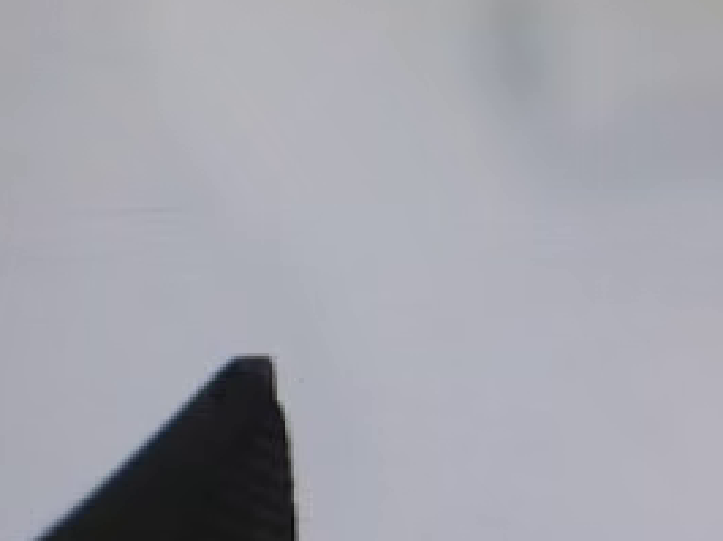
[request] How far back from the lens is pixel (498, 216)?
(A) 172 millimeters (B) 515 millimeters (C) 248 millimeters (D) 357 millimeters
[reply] D
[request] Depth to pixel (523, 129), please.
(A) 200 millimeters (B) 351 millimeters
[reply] B
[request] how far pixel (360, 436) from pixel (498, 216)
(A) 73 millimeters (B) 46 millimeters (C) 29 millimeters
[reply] A
